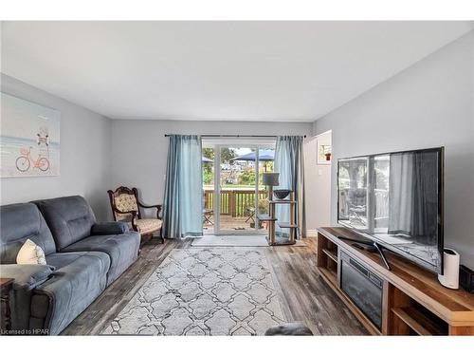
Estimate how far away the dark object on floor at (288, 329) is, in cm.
99.0
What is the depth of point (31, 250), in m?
2.025
